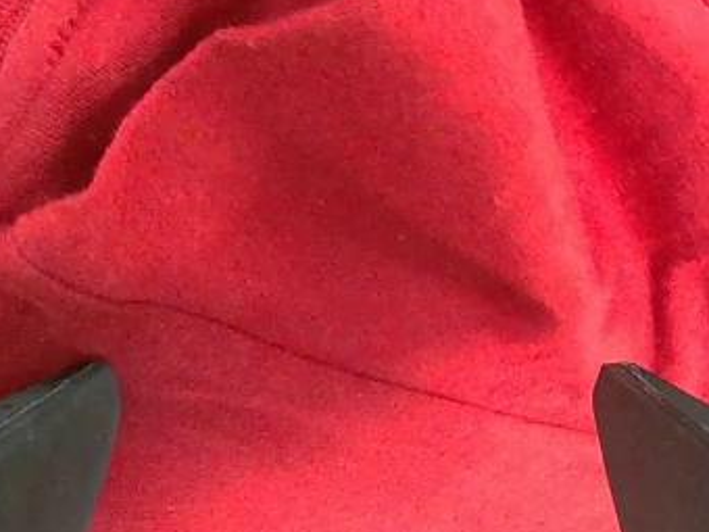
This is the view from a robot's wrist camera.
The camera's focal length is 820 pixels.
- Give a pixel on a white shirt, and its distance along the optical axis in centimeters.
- The camera can't see the white shirt from here.
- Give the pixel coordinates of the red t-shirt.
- [397, 195]
